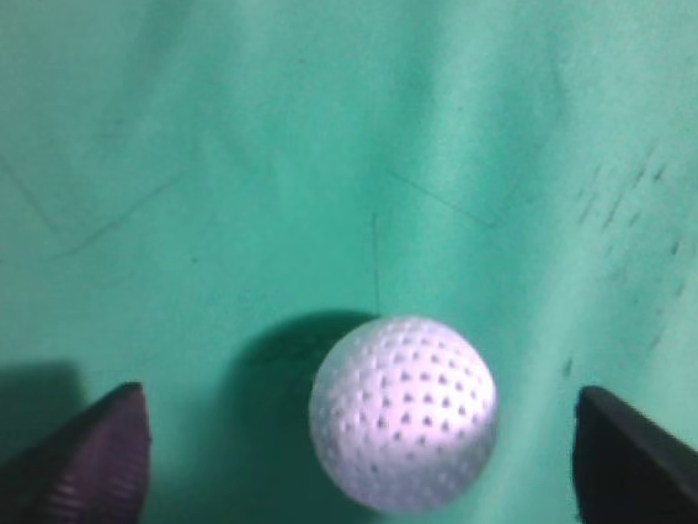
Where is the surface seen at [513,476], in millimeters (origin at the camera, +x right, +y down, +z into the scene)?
(44, 57, 163)

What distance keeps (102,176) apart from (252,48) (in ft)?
0.152

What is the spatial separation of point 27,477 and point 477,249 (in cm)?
10.8

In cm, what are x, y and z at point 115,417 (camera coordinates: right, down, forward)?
(-3.7, 2.4, 9.7)

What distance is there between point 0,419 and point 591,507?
13.7 cm

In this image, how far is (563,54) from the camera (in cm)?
14.4

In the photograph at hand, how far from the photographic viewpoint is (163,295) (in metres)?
0.148

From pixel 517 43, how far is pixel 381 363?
8.5cm

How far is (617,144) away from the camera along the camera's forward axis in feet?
0.483

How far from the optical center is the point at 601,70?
5.69 inches

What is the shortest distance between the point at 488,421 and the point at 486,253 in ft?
0.161

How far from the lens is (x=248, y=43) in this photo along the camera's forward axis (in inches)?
5.57

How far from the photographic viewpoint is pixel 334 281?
14.8 cm

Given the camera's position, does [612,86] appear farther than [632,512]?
Yes

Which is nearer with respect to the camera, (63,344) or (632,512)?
(632,512)

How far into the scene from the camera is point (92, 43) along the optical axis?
0.459 ft

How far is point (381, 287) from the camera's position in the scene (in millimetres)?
149

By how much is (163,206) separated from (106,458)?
0.069 metres

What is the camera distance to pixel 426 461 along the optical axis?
0.111 metres

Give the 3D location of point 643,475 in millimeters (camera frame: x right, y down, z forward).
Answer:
(42, 30, 87)
